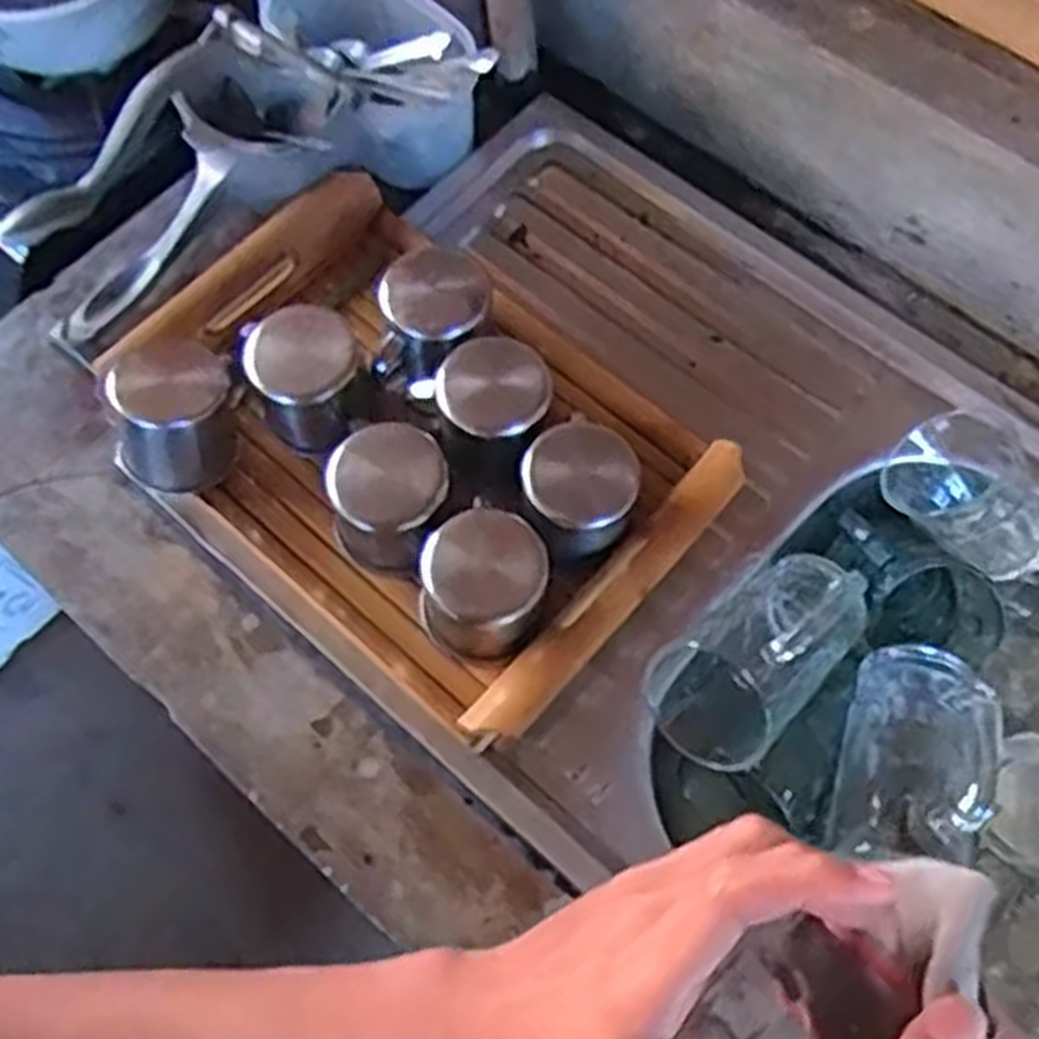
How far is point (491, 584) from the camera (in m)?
0.55
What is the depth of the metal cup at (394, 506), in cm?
59.4
